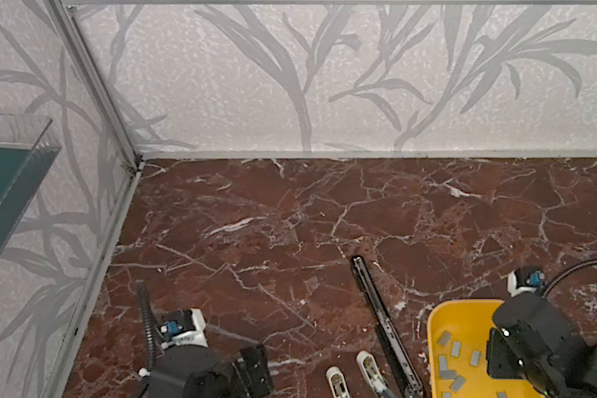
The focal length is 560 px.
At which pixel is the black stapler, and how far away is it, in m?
(395, 353), 0.917 m
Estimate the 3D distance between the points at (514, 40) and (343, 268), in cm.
54.0
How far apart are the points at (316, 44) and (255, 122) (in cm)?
24.2
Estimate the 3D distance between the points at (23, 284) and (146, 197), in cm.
30.6
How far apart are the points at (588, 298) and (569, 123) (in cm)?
40.6
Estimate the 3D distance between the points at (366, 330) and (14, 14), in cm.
76.1
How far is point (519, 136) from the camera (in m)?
1.252
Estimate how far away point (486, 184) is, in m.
1.191
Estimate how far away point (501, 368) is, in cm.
73.5
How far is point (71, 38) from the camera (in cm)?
100.5
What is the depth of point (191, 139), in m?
1.249
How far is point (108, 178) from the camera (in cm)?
120.7
